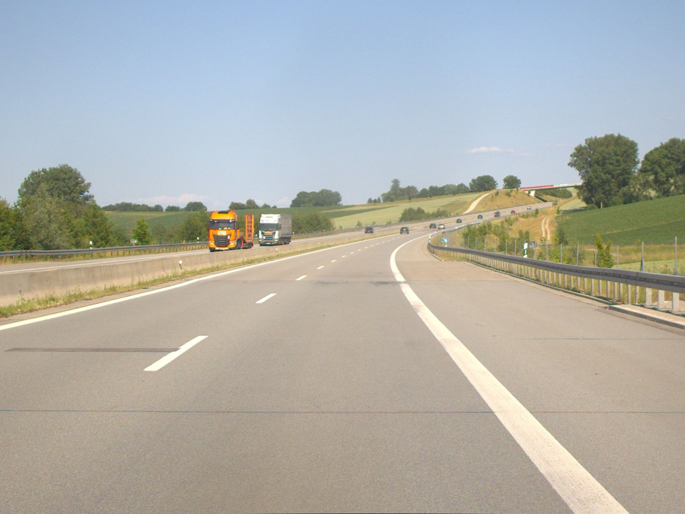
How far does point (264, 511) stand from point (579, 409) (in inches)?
219

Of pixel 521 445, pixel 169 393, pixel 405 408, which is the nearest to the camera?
pixel 521 445

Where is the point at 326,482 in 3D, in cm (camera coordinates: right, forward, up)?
(-10, 929, -142)

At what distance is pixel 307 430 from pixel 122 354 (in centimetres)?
773

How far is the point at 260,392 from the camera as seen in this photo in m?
14.5

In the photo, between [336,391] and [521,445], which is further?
[336,391]

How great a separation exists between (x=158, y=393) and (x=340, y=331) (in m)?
9.68

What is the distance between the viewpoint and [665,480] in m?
9.30

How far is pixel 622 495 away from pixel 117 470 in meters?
3.25

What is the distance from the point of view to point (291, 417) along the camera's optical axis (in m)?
12.5

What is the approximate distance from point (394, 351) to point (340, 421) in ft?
23.8

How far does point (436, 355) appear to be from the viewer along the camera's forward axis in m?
19.0

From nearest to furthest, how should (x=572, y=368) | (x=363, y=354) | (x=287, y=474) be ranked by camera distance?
(x=287, y=474) < (x=572, y=368) < (x=363, y=354)

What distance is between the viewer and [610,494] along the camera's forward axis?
875 cm

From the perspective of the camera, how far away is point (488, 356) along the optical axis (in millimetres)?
18959

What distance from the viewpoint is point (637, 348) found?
20372 millimetres

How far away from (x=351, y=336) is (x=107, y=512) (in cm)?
1450

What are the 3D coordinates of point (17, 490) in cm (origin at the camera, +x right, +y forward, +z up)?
(-196, 890, -140)

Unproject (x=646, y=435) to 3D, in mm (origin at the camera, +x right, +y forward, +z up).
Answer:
(2349, 11306, -1370)

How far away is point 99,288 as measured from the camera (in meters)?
37.9

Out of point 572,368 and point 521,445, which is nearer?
point 521,445

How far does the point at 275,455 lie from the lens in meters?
10.3

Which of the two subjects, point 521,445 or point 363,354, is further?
point 363,354
